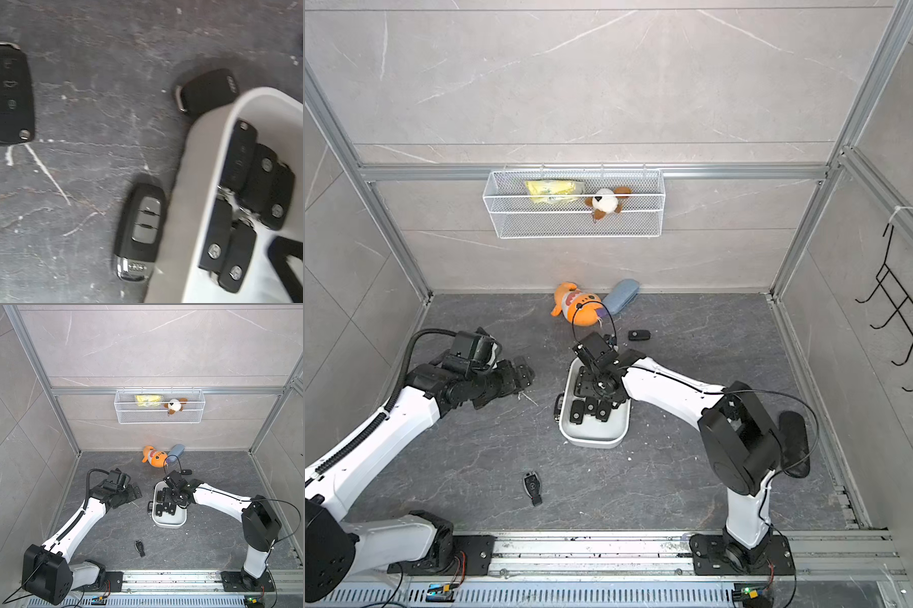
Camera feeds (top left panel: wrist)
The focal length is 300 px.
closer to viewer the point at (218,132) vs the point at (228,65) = The point at (218,132).
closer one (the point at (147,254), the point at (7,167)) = The point at (7,167).
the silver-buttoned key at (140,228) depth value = 0.252 m.
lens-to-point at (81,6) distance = 0.245 m.
